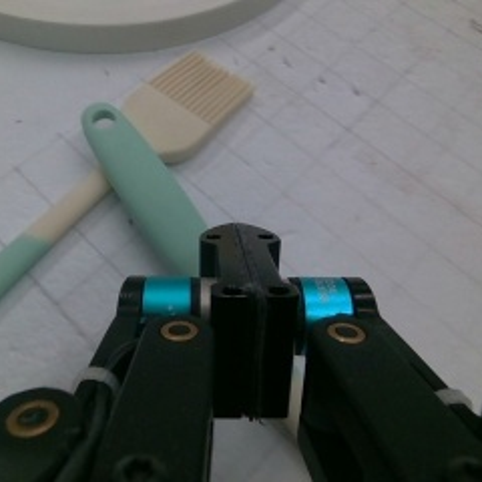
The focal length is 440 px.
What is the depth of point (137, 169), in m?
0.137
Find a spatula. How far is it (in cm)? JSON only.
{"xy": [143, 189], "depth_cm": 13.5}
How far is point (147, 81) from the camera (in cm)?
15.8
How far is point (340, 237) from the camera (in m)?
0.142
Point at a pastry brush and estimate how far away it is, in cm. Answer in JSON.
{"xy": [193, 99], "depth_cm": 15.7}
